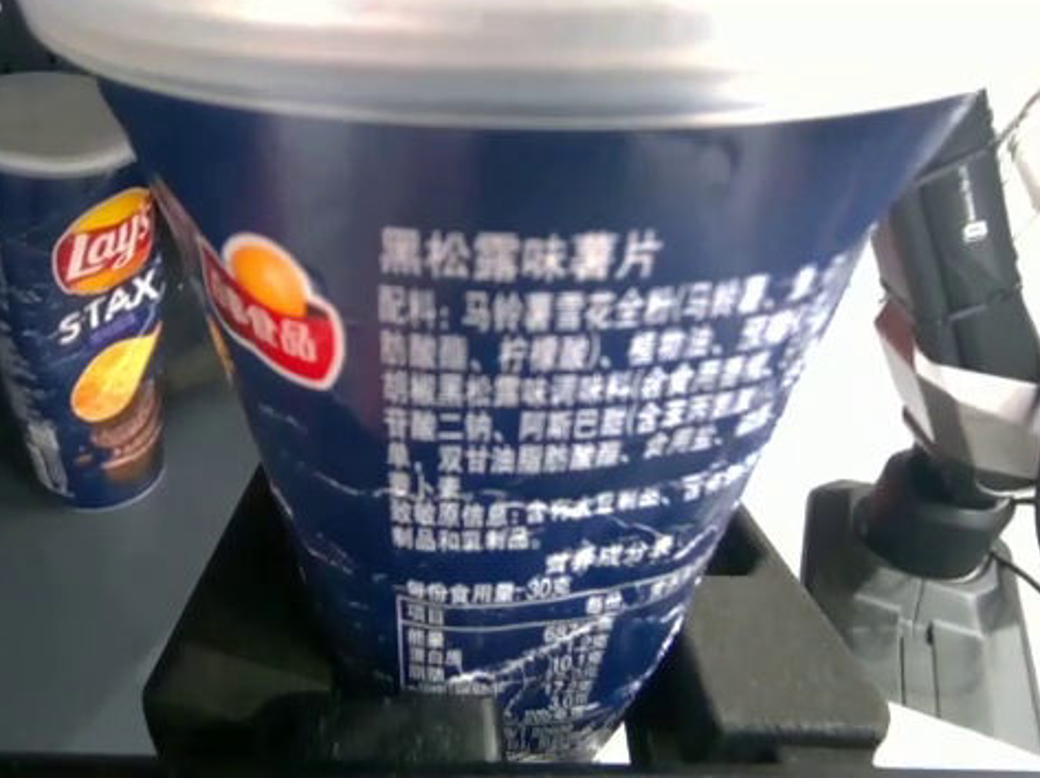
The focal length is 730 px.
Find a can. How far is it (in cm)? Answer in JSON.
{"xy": [53, 194], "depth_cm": 25.6}
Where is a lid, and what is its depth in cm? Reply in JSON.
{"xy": [29, 126], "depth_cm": 25.9}
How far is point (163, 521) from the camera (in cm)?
38.1
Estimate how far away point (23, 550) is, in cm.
35.4
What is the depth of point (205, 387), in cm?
45.9
